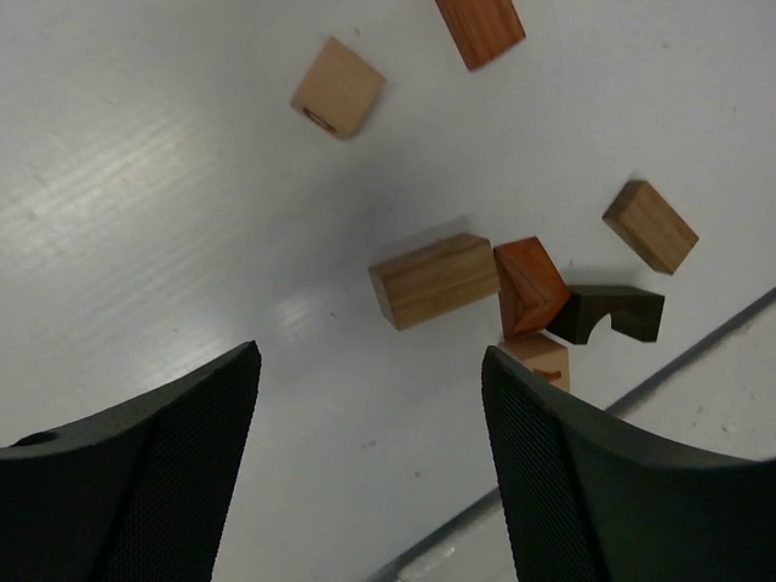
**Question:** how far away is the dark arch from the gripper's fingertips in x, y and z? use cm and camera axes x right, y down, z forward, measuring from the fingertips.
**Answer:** (13.1, -0.9, 12.1)

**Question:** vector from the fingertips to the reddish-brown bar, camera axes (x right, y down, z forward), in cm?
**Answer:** (5.1, -14.7, 8.0)

